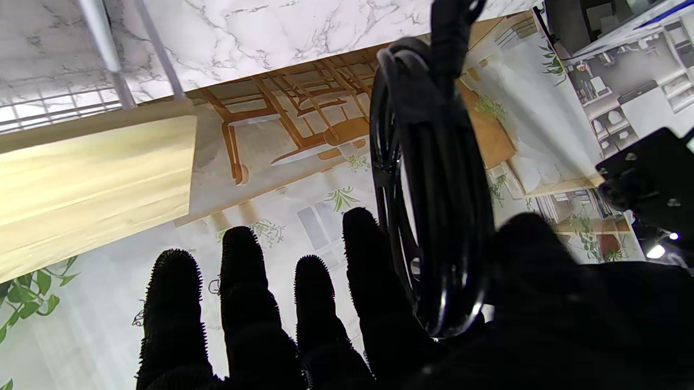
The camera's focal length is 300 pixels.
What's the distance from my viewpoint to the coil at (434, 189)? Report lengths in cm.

Along the camera's viewing axis, the coil at (434, 189) is 8.9 cm out.

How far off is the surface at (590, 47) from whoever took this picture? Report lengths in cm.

The distance from the camera to the surface at (590, 47) is 184.5 cm.

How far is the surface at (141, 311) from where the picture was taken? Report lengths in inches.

The range from the camera to the surface at (141, 311) is 20.5 in.

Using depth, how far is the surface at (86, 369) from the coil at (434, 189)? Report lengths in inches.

In the real scene, the surface at (86, 369) and the coil at (434, 189) are separated by 25.9 in, point to point.

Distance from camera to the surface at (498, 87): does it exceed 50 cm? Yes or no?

yes

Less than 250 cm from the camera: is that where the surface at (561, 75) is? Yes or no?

yes

